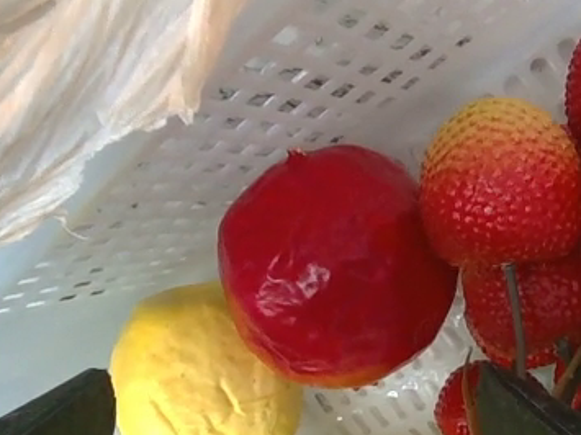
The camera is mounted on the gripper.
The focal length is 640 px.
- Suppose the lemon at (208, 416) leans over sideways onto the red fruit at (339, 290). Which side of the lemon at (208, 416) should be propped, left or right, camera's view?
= right
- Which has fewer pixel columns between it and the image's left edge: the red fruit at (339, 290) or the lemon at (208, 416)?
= the lemon
